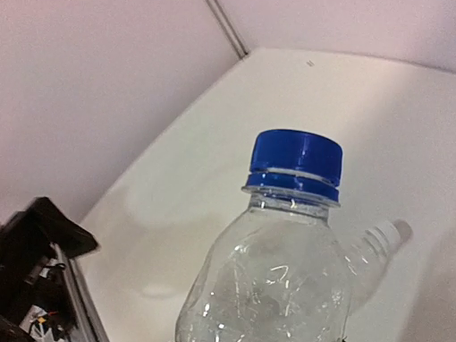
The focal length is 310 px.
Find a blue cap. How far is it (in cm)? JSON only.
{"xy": [282, 152], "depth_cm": 9.3}
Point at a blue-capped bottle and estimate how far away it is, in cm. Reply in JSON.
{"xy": [261, 324], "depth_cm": 7.5}
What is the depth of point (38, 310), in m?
0.517
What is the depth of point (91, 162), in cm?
69.0
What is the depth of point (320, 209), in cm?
9.4
